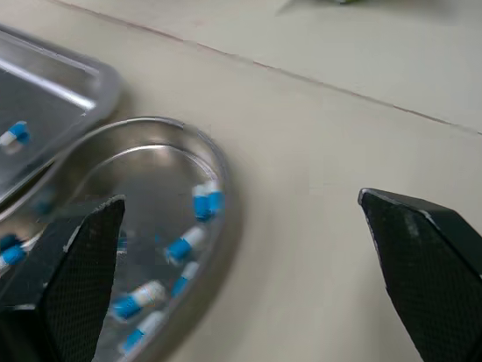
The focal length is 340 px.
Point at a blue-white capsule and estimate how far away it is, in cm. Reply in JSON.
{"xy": [145, 329], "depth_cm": 14.9}
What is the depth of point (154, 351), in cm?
13.4
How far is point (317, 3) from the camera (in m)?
0.316
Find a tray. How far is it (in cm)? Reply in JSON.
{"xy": [46, 86], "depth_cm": 28.9}
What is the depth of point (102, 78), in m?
0.245
